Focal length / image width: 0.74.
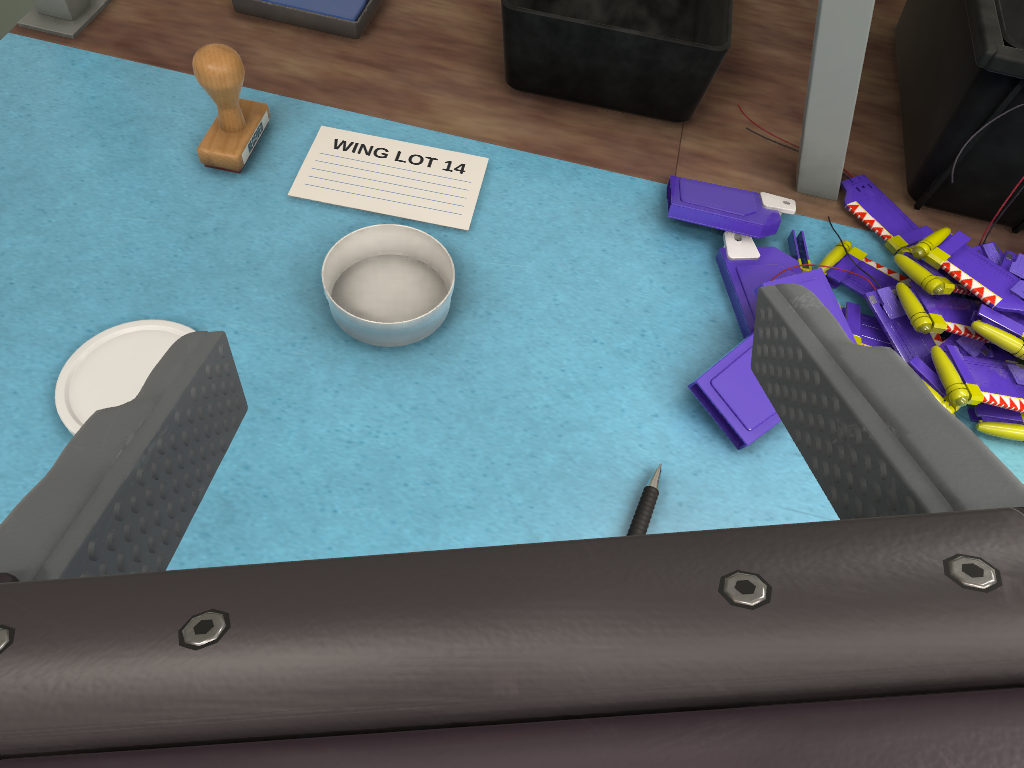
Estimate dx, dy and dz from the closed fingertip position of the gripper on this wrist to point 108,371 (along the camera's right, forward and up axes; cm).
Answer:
(-22.3, 26.5, 0.0)

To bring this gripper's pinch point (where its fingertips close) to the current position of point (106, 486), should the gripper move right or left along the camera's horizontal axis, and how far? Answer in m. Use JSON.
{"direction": "left", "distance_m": 0.057}

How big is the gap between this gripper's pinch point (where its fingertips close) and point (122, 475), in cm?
7.6

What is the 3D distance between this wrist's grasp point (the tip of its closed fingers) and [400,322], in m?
0.286

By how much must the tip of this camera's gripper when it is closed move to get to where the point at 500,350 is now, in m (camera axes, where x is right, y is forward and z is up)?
(-0.003, 0.308, 0.013)

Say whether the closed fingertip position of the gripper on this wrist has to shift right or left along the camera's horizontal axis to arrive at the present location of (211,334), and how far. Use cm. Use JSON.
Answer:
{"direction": "left", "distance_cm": 5.8}

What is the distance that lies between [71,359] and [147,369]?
4.2 cm

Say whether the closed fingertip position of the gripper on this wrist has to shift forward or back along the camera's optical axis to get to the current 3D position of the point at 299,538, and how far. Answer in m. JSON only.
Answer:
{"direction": "forward", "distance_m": 0.230}

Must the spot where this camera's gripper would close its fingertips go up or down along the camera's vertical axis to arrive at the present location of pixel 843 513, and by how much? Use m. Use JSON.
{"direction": "down", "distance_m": 0.028}

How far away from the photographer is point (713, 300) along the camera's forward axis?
0.512 m

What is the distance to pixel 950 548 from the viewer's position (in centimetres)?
7.2

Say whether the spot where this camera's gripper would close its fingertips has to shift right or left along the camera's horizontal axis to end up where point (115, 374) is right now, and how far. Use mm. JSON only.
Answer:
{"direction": "left", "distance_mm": 219}

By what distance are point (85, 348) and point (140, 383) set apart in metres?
0.041

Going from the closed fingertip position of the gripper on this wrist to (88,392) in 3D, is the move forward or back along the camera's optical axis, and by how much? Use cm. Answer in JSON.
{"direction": "forward", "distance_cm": 25.6}

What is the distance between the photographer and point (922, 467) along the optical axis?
10.3cm

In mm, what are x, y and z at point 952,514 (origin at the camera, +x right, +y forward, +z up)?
(44, 76, -13)

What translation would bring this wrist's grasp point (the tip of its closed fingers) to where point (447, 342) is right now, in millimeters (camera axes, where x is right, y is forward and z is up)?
(-36, 307, 18)

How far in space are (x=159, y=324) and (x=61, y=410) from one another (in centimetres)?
7.1

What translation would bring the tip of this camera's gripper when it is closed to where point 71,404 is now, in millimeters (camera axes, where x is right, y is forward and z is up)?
(-236, 251, -19)

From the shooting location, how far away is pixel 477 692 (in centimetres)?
6.3
